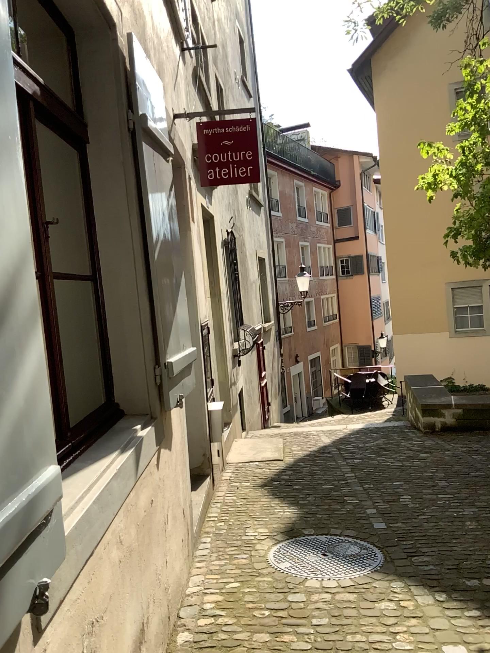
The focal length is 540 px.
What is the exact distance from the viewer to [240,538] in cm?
365

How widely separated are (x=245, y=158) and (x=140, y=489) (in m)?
2.70

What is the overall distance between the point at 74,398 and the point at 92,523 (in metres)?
0.99

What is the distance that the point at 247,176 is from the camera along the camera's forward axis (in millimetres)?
4051

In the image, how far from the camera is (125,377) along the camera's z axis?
2.49 metres

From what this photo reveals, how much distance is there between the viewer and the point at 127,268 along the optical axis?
2.47 metres

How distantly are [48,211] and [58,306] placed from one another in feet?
1.45

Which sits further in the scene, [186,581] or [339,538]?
[339,538]

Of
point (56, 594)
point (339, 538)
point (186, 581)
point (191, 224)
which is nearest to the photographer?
point (56, 594)

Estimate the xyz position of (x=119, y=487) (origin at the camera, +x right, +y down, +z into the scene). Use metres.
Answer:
(-0.44, 0.56, 1.88)

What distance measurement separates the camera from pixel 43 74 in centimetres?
245

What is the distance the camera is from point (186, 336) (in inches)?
182

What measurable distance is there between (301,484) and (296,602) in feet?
6.88

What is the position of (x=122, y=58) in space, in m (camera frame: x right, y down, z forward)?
(-0.56, -1.21, 2.47)

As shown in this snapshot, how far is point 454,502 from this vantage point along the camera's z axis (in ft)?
13.7

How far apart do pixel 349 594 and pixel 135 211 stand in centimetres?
221

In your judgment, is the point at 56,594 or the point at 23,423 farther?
the point at 56,594

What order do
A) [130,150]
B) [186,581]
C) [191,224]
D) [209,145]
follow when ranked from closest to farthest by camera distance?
[130,150] → [186,581] → [209,145] → [191,224]

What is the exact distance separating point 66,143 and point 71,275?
598mm

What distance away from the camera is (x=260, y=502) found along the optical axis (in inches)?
173

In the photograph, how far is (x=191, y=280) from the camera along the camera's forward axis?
15.3 ft

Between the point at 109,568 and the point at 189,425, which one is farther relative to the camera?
the point at 189,425

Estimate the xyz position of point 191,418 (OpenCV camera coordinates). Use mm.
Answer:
(-478, 821, 4754)
